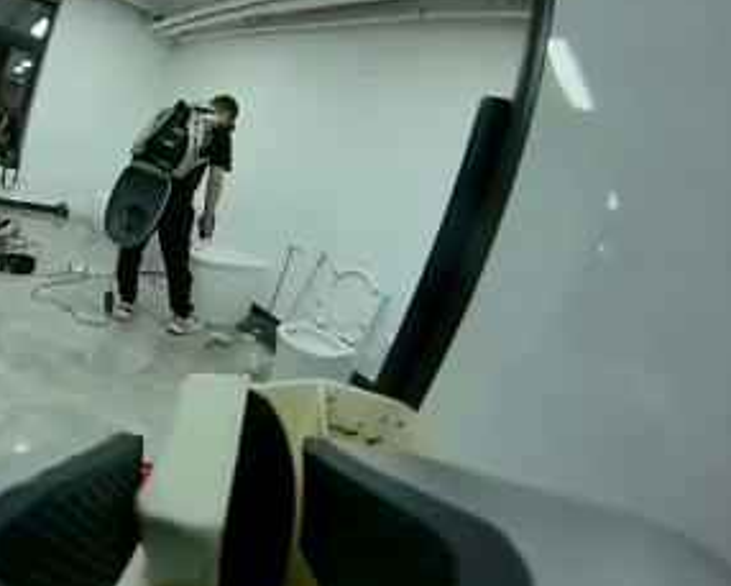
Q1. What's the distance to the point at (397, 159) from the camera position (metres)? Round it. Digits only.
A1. 2.6

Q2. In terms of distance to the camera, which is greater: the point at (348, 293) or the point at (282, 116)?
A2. point at (282, 116)

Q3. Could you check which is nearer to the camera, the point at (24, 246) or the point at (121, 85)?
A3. point at (24, 246)

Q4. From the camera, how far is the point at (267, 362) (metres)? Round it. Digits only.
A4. 2.4

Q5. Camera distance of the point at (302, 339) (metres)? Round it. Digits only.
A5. 2.0

